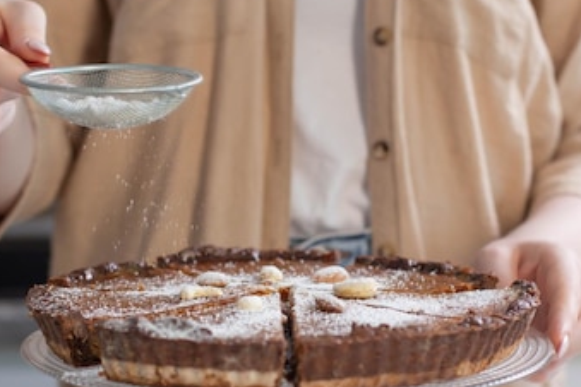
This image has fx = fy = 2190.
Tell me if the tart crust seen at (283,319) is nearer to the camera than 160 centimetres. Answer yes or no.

yes

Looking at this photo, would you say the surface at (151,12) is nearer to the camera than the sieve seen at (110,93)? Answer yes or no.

no

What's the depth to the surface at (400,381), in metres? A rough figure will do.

Estimated at 1.12 metres.

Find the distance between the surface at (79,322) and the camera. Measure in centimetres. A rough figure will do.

114 centimetres.

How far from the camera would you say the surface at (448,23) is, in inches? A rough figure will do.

Close to 58 inches.

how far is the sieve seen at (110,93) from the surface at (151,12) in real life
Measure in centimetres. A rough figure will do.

They're about 29 centimetres apart.

